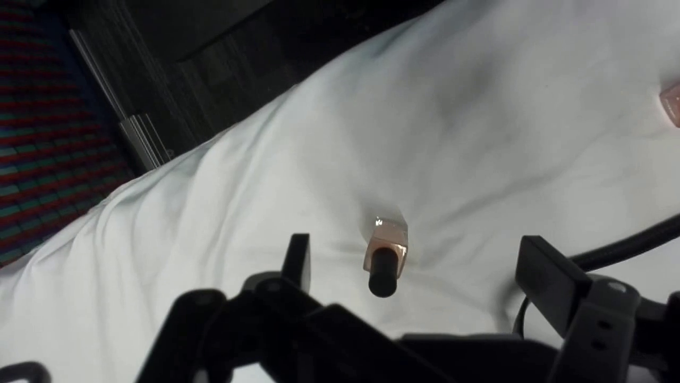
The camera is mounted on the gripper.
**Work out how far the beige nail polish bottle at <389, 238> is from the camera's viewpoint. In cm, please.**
27.4

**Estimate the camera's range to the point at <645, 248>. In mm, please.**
276

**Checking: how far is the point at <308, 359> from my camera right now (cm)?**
9.5

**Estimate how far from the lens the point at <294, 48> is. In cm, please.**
114.8

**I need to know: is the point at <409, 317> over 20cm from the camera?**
yes

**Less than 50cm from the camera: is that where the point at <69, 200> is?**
no

